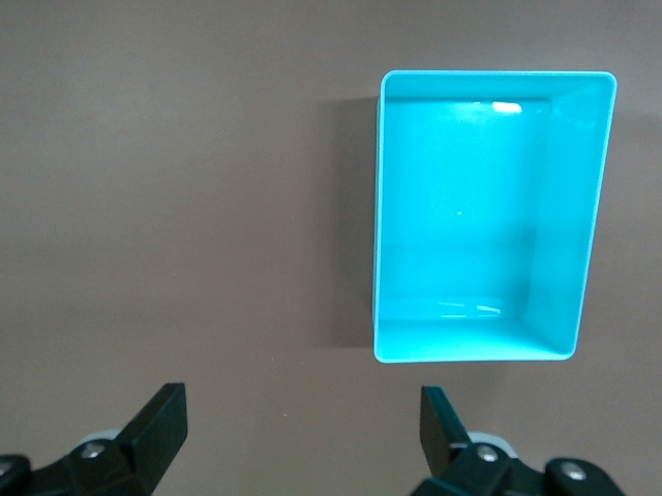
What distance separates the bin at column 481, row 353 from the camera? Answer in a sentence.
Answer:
Relative to the camera, the bin at column 481, row 353 sits at a depth of 47.1 cm.
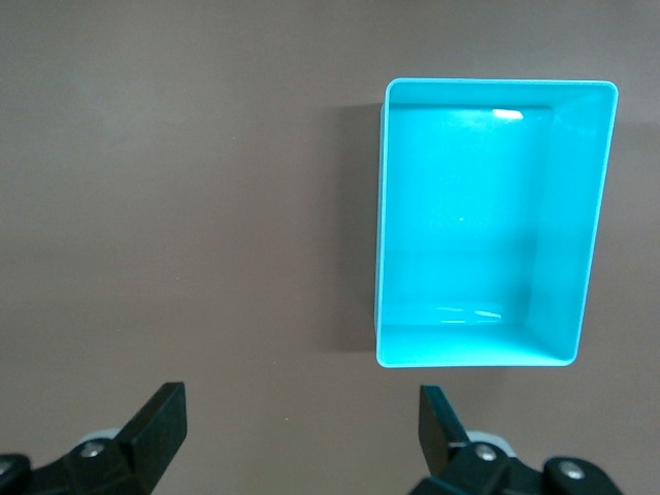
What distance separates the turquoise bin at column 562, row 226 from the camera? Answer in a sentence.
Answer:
Relative to the camera, the turquoise bin at column 562, row 226 sits at a depth of 49.0 cm.
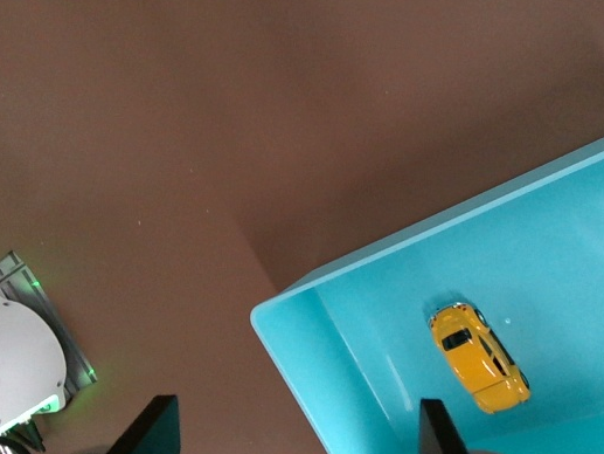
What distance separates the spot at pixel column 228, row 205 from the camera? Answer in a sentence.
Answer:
Relative to the camera, the spot at pixel column 228, row 205 sits at a depth of 45.4 cm.
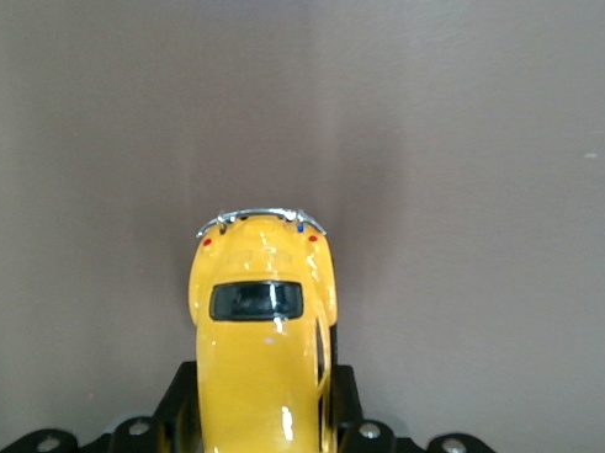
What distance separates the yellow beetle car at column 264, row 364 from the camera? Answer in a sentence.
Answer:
Relative to the camera, the yellow beetle car at column 264, row 364 sits at a depth of 13.6 cm.
